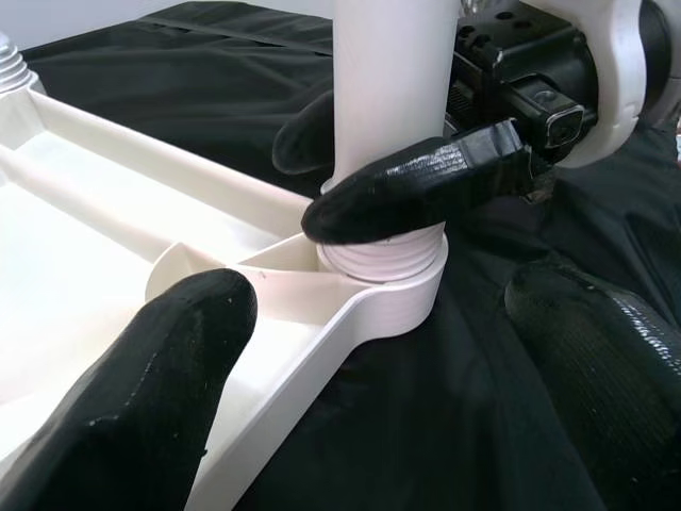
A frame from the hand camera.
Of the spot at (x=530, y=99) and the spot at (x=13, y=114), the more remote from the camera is the spot at (x=13, y=114).
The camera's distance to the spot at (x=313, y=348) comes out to 15.1 centimetres.
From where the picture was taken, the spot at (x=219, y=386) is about 8.5 centimetres away.
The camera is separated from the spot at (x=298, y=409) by 16.1 centimetres.
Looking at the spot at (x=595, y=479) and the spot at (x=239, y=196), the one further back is the spot at (x=239, y=196).
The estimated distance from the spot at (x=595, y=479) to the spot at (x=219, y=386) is 6.9 centimetres.
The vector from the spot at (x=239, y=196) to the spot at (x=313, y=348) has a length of 10.9 centimetres.
